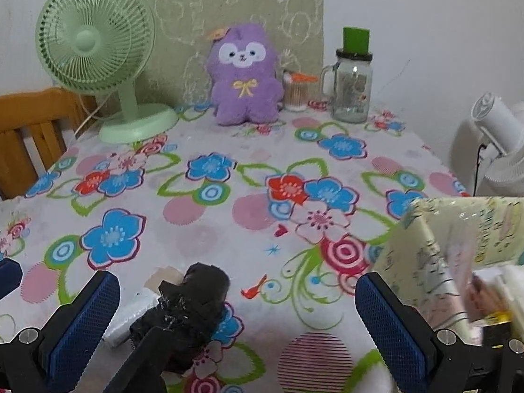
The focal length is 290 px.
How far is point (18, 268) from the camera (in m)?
0.13
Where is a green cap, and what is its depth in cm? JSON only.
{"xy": [355, 36], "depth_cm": 44.3}
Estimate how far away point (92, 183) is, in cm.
41.6
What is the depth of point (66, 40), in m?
0.36
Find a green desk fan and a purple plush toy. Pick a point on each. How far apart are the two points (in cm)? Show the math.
Green desk fan: at (96, 26), depth ≈ 35.3 cm
Purple plush toy: at (248, 92), depth ≈ 51.3 cm
Difference in the image plane ≈ 24.6 cm
Depth difference = 51.3 - 35.3 = 16.0 cm
Distance = √(difference in the image plane² + depth difference²) = √(24.6² + 16.0²) = 29.3 cm
